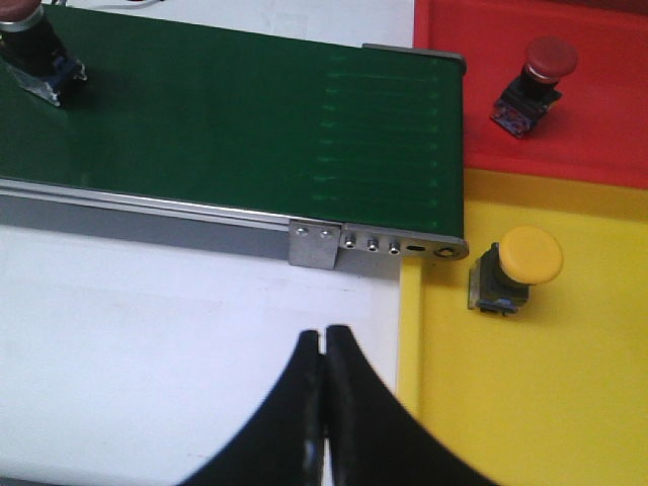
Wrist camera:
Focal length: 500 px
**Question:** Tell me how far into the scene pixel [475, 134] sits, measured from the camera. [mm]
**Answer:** 431 millimetres.

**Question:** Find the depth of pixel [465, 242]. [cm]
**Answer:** 31 centimetres.

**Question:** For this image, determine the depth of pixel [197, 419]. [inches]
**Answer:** 13 inches.

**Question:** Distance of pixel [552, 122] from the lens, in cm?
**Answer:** 44 centimetres.

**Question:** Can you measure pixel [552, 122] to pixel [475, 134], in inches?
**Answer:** 3 inches.

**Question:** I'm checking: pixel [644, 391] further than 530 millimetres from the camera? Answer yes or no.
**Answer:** No.

